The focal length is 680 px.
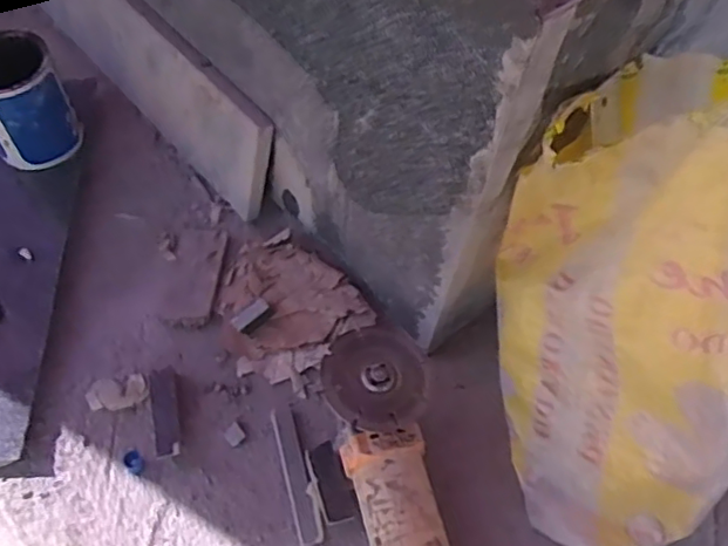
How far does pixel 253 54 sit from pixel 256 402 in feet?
1.123

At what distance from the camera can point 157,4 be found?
77.7 cm

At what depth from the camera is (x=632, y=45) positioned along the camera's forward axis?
1.604 feet

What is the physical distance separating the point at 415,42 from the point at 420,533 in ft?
1.262

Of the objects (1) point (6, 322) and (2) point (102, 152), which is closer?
(1) point (6, 322)

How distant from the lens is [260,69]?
661 millimetres

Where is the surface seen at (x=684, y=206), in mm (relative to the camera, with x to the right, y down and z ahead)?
(202, -42, 433)

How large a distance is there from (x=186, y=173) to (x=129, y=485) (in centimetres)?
38.1

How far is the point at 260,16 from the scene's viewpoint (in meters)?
0.615

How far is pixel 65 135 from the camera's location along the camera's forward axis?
77.9cm

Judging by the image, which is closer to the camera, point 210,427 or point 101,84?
point 210,427

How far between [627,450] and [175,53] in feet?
2.038

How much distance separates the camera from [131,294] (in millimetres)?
735

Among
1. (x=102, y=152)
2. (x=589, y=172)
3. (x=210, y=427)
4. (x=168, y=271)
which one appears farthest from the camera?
(x=102, y=152)

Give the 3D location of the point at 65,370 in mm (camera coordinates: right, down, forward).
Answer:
(-303, 99, 685)

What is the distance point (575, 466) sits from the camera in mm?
594

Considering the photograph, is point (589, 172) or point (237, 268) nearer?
point (589, 172)

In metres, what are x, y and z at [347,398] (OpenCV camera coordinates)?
(-0.014, 0.110, 0.594)

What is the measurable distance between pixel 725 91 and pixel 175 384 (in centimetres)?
54.4

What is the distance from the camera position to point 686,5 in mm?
513

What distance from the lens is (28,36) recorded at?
751mm

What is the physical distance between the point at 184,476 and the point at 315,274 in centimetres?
24.4

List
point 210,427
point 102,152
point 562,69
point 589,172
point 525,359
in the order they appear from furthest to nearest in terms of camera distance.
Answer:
point 102,152 > point 210,427 > point 525,359 > point 589,172 > point 562,69
